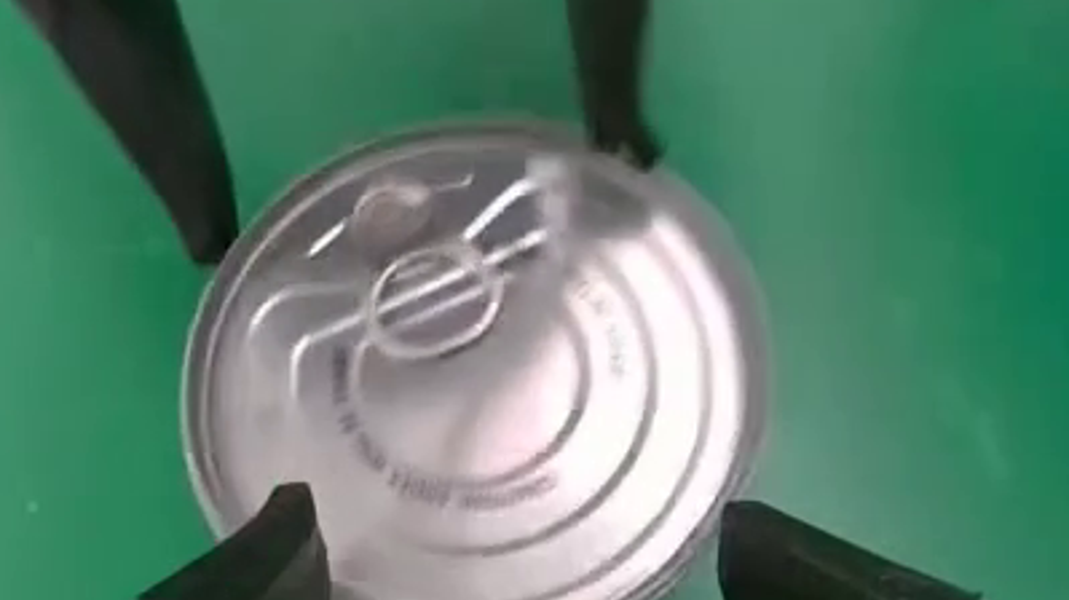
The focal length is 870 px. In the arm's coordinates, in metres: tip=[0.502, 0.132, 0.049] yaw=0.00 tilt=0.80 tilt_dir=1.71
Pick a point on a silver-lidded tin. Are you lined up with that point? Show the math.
Silver-lidded tin: pixel (478, 354)
Going straight down, the gripper lands at: (539, 556)
Error right in the image ≈ -0.008 m
Error up in the image ≈ 0.030 m
Image right, in the arm's axes = (cos(yaw), sin(yaw)) = (cos(0.00), sin(0.00)) = (1.000, 0.000)
Image up, in the arm's axes = (-sin(yaw), cos(yaw)) = (0.000, 1.000)
Move = error right * image right + error up * image up = -0.008 * (1.000, 0.000) + 0.030 * (0.000, 1.000) = (-0.008, 0.030) m
Target = tip + move = (0.502, 0.132) + (-0.008, 0.030) = (0.494, 0.162) m
Length of the move = sqrt((-0.008)^2 + 0.030^2) = 0.031 m
Lined up (within 0.02 m)? 0.031 >= 0.02, so no
